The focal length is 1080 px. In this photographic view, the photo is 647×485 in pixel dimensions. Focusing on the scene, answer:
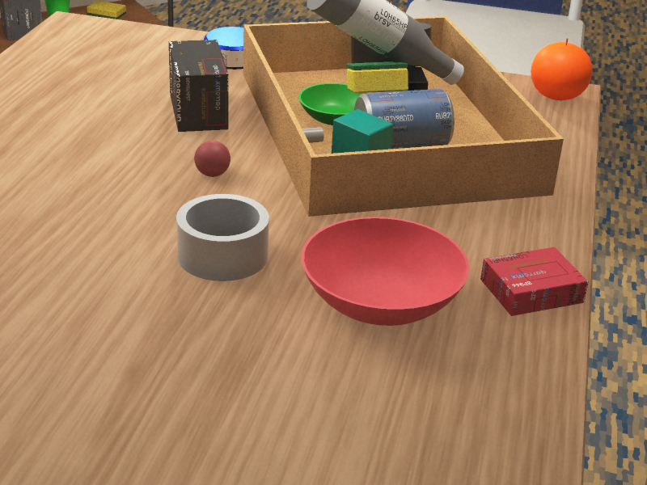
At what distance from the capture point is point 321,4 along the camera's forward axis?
4.266 feet

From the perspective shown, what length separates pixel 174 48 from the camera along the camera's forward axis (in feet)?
4.63

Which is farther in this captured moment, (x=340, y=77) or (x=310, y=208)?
(x=340, y=77)

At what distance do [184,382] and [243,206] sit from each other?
249 mm

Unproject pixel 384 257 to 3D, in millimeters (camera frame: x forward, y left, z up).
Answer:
(1123, -64, -16)

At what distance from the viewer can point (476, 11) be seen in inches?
106.70

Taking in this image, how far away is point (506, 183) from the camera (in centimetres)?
126.0

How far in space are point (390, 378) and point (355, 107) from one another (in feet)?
1.55

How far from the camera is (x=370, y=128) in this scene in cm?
124.8

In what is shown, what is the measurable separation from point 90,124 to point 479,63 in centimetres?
52.2

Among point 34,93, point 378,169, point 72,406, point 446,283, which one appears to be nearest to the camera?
point 72,406

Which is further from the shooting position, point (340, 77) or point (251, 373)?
point (340, 77)

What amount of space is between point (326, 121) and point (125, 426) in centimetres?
59.8

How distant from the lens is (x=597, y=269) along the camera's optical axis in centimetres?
257.5

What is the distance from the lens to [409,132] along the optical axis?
1315mm

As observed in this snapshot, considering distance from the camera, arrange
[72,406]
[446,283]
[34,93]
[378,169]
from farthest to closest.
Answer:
[34,93], [378,169], [446,283], [72,406]

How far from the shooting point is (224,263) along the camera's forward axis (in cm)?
108.8

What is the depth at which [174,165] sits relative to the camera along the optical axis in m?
1.30

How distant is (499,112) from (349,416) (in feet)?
1.99

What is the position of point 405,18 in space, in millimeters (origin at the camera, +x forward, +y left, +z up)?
(1355, -103, 282)

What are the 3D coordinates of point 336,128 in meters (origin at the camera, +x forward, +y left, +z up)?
(1.267, -0.015, 0.134)

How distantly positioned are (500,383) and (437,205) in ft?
1.05

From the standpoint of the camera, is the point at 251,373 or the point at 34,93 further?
the point at 34,93
